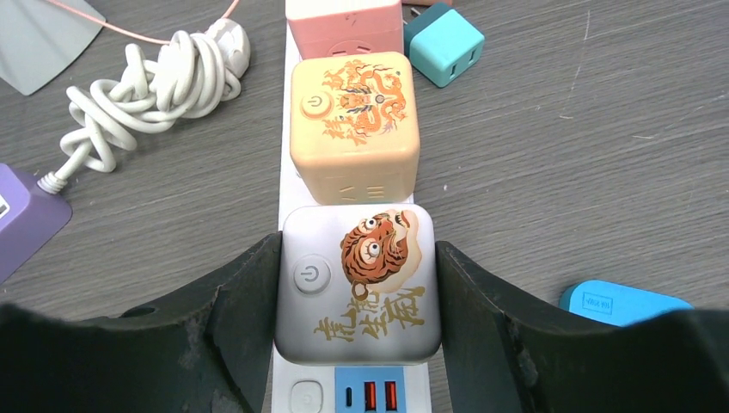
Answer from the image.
### From the camera's view, which of right or left makes the statement 'the blue adapter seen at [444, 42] lies to the ___ of the long white power strip' true?
right

### If the robot's leftward approach in the camera view was meant to end in line with the blue adapter, which error did it make, overshot or stopped short?
overshot

### With image rows numbered from the top starting at zero, is the row number of the long white power strip smaller than that of the orange dragon cube seen at [355, 133]?
no

### If the blue adapter and the orange dragon cube seen at [355, 133] were towed in a line straight toward the camera, would the orange dragon cube seen at [355, 133] be in front?
yes

### If a sonar at the camera pinged, whose echo would come back last, the blue adapter or the orange dragon cube seen at [355, 133]?
the blue adapter

